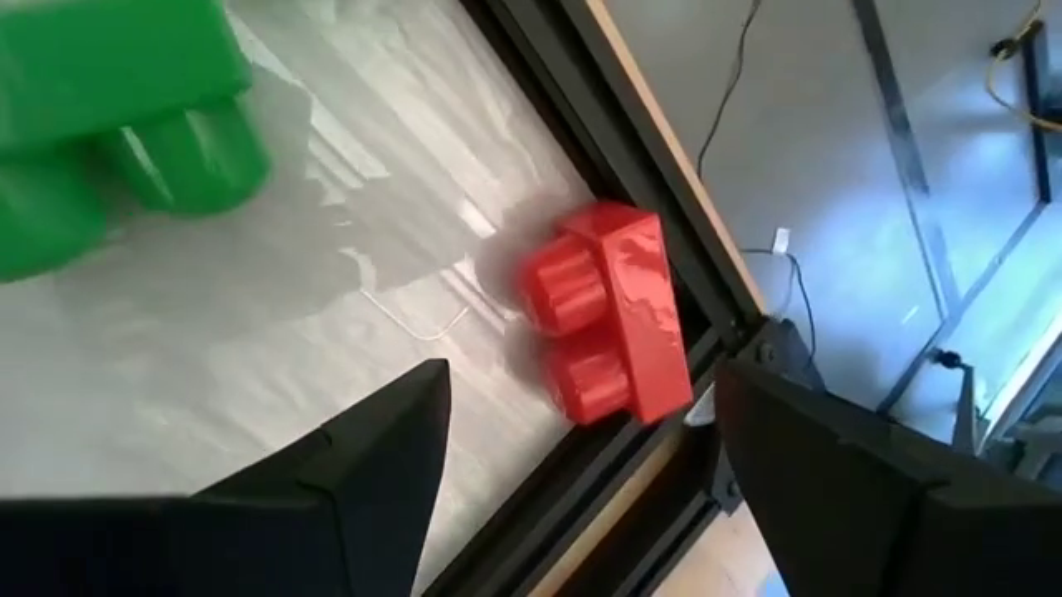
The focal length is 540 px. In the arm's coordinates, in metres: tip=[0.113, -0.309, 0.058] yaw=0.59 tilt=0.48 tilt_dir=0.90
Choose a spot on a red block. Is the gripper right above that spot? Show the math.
Red block: pixel (613, 337)
Spot straight below the gripper: (466, 313)
Error right in the picture ≈ 0.038 m
Error up in the picture ≈ -0.005 m
Picture right, in the arm's axes = (cos(yaw), sin(yaw)) = (cos(0.59), sin(0.59)) = (0.831, 0.556)
Picture up, in the arm's axes = (-sin(yaw), cos(yaw)) = (-0.556, 0.831)
Move = error right · picture right + error up · picture up = 0.038 · (0.831, 0.556) + (-0.005) · (-0.556, 0.831) = (0.034, 0.017) m
Target = tip + move = (0.113, -0.309) + (0.034, 0.017) = (0.147, -0.292) m
Distance to move = √(0.034² + 0.017²) = 0.038 m
Lined up (within 0.02 m)? 0.038 ≥ 0.02, so no
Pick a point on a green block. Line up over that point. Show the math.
Green block: pixel (115, 141)
Spot straight below the gripper: (466, 313)
Error right in the picture ≈ -0.080 m
Error up in the picture ≈ 0.048 m
Picture right, in the arm's axes = (cos(yaw), sin(yaw)) = (cos(0.59), sin(0.59)) = (0.831, 0.556)
Picture up, in the arm's axes = (-sin(yaw), cos(yaw)) = (-0.556, 0.831)
Move = error right · picture right + error up · picture up = -0.080 · (0.831, 0.556) + 0.048 · (-0.556, 0.831) = (-0.093, -0.005) m
Target = tip + move = (0.113, -0.309) + (-0.093, -0.005) = (0.020, -0.314) m
Distance to move = √((-0.093)² + (-0.005)²) = 0.093 m
Already lined up (within 0.02 m)? 0.093 ≥ 0.02, so no
